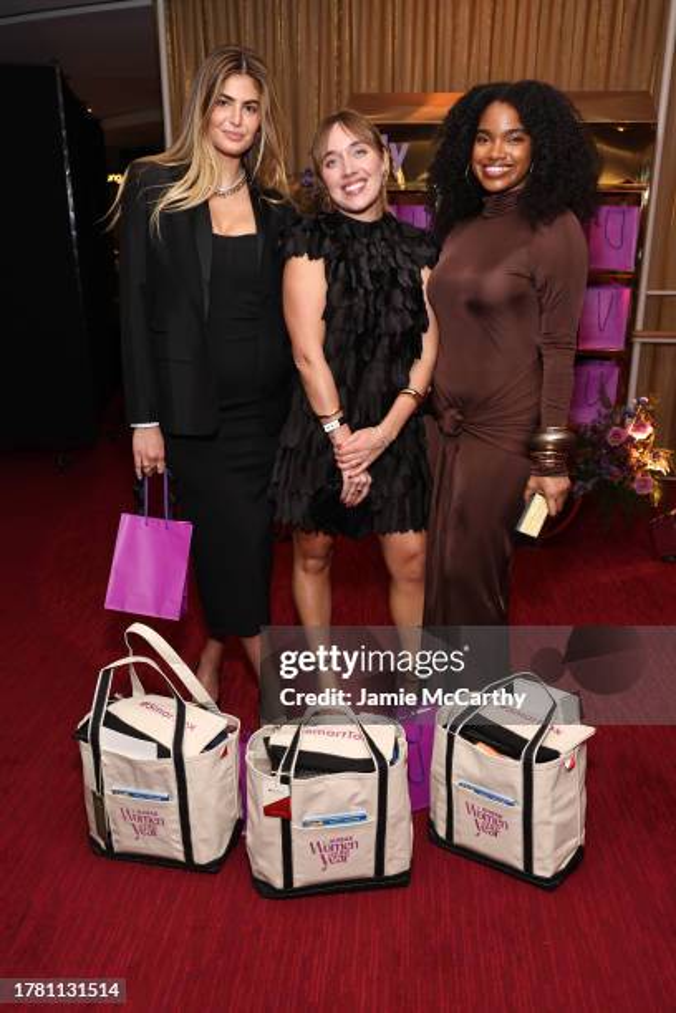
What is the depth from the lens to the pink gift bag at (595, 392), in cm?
436.7
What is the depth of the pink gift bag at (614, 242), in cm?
416.8
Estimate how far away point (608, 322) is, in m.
4.250
